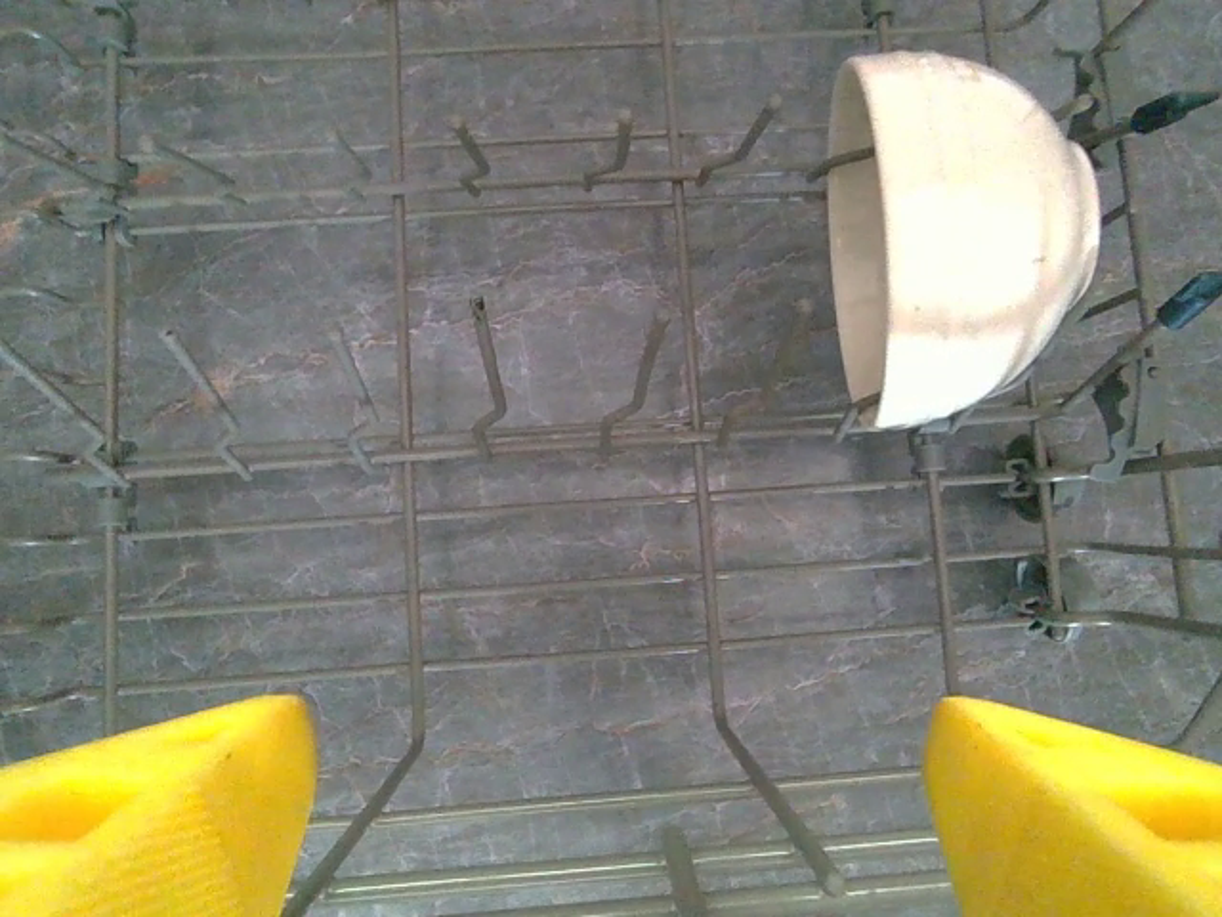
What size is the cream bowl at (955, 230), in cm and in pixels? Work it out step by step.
True size: about 9.7 cm
Edges: (951, 55), (977, 402)
Size in the image = sqrt((977 - 951)^2 + (402 - 55)^2) = 348 px
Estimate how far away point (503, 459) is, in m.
0.312
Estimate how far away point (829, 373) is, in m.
0.322
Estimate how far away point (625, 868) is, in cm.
29.5
